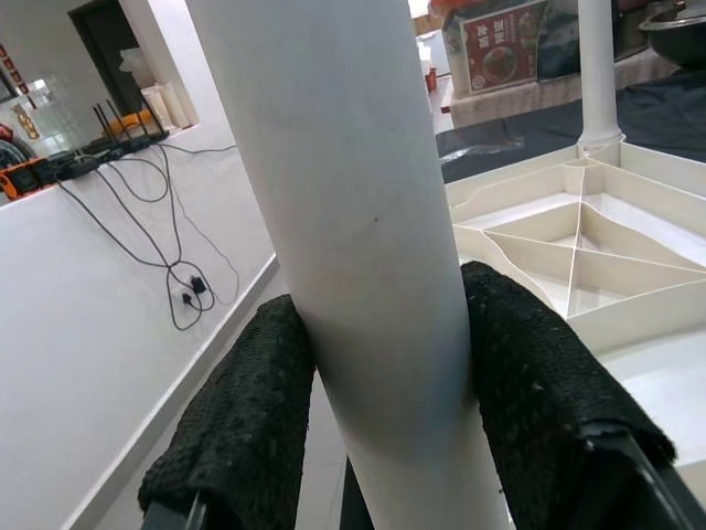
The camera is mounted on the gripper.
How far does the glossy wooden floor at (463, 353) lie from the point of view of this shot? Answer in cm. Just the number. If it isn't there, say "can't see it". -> can't see it
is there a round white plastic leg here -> yes
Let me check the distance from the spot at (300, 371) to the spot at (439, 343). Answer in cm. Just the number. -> 2.5
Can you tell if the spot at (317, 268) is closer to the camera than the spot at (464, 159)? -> yes
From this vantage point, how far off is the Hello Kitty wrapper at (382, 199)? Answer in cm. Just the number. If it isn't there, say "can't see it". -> can't see it
